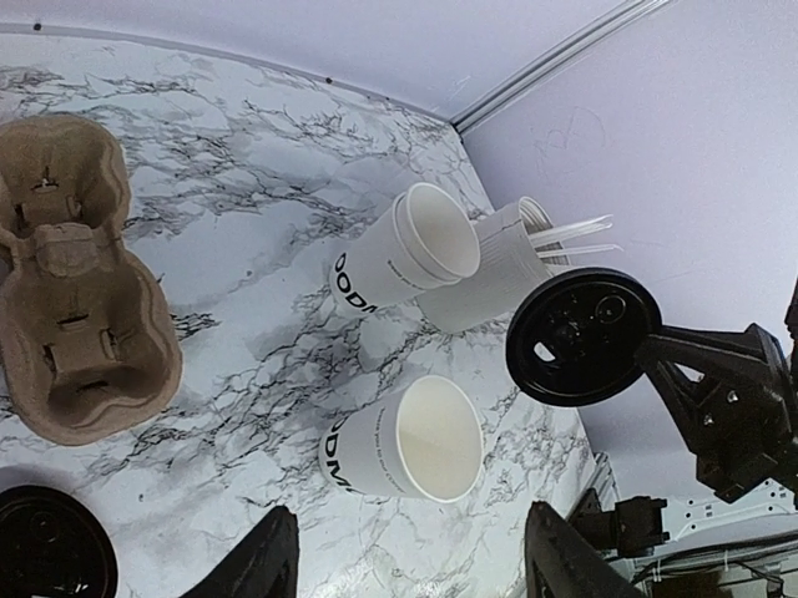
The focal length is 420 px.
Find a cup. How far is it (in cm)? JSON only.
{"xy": [369, 449], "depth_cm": 26.5}
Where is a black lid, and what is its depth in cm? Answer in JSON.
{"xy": [577, 330], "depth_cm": 22.2}
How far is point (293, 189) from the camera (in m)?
0.413
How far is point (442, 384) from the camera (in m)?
0.296
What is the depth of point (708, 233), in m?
0.569
